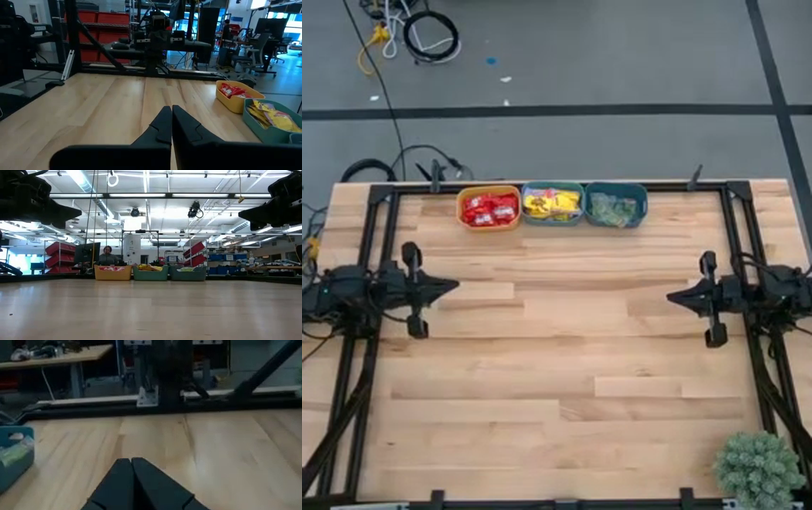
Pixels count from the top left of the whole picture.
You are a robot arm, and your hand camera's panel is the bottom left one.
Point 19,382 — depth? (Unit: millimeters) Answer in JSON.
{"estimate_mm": 2935}
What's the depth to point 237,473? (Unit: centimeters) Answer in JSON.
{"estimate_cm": 49.0}
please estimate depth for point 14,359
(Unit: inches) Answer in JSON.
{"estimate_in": 95.3}
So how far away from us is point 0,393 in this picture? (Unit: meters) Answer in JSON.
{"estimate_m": 3.394}
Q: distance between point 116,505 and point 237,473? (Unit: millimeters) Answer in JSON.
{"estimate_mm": 442}
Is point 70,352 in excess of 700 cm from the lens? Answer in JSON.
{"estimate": false}
